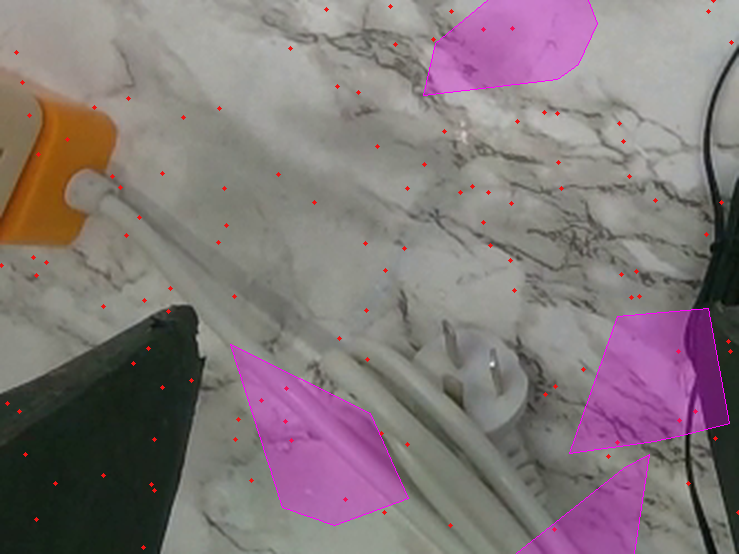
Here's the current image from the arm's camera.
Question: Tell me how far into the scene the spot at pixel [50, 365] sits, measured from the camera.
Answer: 318 mm

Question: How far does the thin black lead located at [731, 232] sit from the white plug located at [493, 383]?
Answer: 79 mm

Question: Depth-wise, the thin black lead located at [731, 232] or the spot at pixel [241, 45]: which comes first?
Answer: the thin black lead located at [731, 232]

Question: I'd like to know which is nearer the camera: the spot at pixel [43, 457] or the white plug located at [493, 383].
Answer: the spot at pixel [43, 457]

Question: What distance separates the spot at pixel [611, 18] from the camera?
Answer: 259 mm

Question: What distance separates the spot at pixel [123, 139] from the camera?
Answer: 309 mm

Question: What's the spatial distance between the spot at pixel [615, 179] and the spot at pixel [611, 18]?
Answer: 50 mm

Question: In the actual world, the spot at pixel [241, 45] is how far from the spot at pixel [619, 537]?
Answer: 199 mm

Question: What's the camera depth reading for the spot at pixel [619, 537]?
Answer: 261 mm

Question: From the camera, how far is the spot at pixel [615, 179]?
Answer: 260 mm

